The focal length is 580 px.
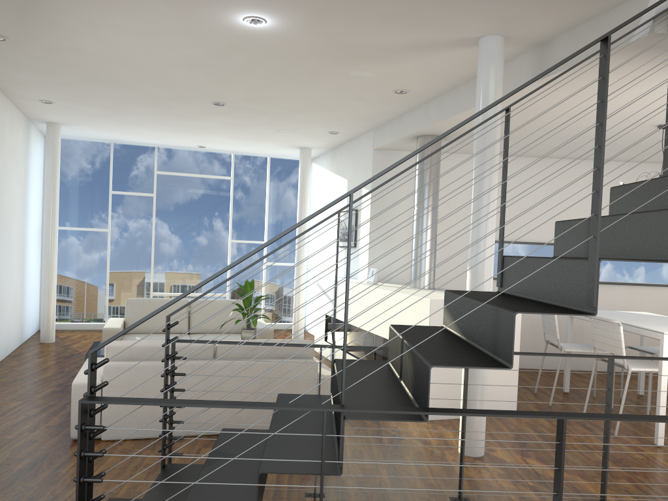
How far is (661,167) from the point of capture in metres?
6.03

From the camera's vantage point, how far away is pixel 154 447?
10.7ft

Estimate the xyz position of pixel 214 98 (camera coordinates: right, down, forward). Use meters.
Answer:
(-1.02, -1.43, 4.95)

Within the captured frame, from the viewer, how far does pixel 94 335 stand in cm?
696

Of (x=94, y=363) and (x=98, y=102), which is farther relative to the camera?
(x=98, y=102)

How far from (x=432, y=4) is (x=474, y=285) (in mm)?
1514

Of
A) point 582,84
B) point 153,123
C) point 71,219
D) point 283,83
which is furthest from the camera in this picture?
point 71,219

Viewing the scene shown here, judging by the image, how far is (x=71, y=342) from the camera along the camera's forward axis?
6419 mm

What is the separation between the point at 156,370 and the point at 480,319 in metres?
2.10

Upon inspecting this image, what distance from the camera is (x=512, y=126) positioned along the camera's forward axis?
4.62 metres

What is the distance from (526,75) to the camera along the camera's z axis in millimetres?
3504

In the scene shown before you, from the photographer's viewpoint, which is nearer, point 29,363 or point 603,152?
point 603,152

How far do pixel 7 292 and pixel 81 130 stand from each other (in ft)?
7.12

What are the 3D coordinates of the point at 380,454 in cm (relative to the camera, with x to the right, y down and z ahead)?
(27, 108, 331)

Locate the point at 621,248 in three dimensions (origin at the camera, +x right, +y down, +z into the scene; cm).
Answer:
(102, -6, 205)

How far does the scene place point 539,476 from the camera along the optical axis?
3.07 m

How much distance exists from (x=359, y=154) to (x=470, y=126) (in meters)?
1.80

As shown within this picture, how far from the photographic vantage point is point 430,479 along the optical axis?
2.96 metres

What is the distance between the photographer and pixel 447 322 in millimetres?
2545

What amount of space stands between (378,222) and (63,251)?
13.5 feet

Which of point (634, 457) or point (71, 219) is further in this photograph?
point (71, 219)

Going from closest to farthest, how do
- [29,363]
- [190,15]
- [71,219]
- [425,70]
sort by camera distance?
1. [190,15]
2. [425,70]
3. [29,363]
4. [71,219]

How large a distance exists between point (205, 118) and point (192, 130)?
72 centimetres
